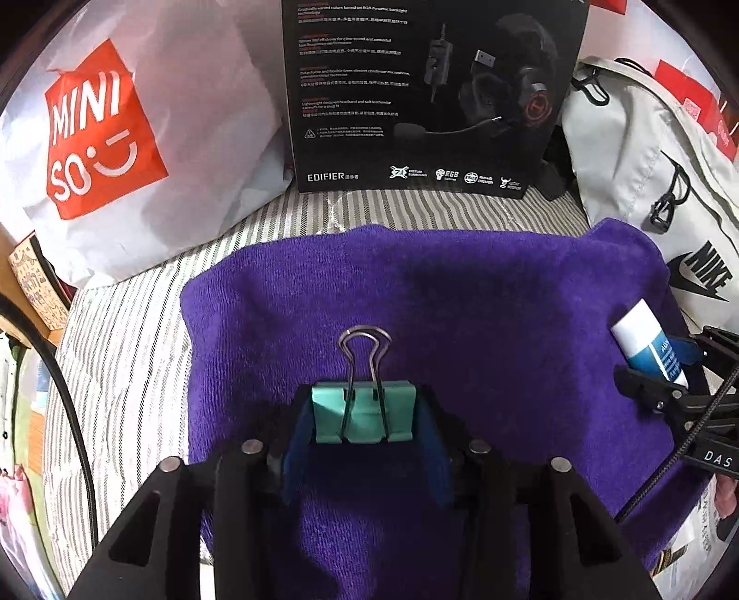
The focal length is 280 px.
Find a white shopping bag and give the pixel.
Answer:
(116,139)

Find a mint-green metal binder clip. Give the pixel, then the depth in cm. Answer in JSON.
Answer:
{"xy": [363, 413], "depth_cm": 10.9}

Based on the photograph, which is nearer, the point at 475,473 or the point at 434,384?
the point at 475,473

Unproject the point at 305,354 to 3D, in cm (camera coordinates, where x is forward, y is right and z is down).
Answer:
(13.2, -2.9, 1.6)

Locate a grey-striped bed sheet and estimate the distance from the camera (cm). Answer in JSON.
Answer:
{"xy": [125, 333], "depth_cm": 14.4}

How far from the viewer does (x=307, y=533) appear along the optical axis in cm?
9.4

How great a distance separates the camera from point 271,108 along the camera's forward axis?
0.470 ft

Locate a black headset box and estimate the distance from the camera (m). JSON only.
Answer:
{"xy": [425, 93], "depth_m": 0.141}

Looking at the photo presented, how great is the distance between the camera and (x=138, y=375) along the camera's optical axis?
0.131 m

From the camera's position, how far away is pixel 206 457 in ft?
0.270

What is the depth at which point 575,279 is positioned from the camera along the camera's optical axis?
156mm

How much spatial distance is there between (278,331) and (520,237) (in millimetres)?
142

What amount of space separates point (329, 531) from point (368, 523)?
0.017m

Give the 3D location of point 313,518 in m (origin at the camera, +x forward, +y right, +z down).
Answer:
(0.098, -0.022, 0.084)

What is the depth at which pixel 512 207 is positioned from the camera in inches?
8.64

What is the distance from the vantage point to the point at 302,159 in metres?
0.182

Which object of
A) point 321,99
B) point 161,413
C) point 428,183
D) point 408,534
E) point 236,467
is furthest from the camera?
point 428,183

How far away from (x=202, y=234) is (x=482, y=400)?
0.656 feet

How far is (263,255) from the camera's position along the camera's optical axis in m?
0.128

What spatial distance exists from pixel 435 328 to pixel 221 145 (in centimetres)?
16.0

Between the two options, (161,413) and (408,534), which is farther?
(161,413)
